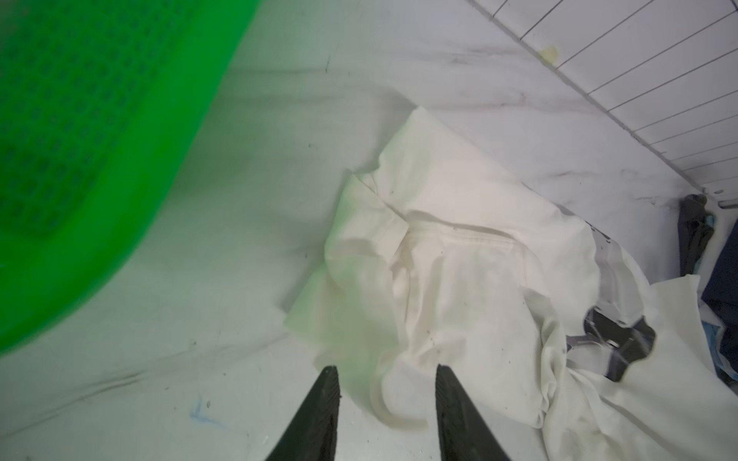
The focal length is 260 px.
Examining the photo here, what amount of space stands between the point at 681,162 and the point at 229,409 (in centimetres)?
75.3

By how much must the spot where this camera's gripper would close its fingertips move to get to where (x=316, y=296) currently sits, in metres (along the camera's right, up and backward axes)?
(-0.044, 0.008, -0.090)

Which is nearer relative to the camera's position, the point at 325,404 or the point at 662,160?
the point at 325,404

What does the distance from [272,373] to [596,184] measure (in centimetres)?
43.1

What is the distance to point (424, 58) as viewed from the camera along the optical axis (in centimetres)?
24.9

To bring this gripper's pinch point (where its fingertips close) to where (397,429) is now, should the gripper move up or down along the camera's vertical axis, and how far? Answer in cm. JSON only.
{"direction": "down", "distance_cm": 9.0}

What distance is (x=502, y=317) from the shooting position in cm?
24.9

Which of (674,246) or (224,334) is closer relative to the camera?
(224,334)

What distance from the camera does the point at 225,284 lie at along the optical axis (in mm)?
165

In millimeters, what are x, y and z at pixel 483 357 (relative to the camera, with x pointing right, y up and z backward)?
(93, -106, -234)

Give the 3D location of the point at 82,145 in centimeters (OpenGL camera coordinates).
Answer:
(-16.6, 4.5, -14.4)

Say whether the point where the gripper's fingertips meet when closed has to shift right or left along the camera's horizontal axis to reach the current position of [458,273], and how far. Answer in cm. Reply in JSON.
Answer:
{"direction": "right", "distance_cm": 7.2}

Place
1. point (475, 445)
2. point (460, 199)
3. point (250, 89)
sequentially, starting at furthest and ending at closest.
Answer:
1. point (460, 199)
2. point (250, 89)
3. point (475, 445)

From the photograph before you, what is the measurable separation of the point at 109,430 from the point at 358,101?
250mm

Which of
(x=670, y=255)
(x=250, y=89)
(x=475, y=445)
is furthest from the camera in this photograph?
(x=670, y=255)

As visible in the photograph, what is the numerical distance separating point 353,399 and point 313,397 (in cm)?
13.2

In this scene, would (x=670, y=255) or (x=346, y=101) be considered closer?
(x=346, y=101)

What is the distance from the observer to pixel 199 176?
16.6cm

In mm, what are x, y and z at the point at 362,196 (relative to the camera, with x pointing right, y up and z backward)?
(-14, 26, -202)

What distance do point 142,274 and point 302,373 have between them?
11.2 cm

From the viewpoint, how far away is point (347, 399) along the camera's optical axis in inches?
7.45

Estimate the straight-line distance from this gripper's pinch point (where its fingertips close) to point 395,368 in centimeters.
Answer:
12.5

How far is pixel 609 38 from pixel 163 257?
54.0 centimetres

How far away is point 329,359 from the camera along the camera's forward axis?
0.184 meters

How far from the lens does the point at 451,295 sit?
8.97 inches

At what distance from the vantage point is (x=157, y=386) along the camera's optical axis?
0.483ft

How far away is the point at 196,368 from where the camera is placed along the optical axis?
0.509 feet
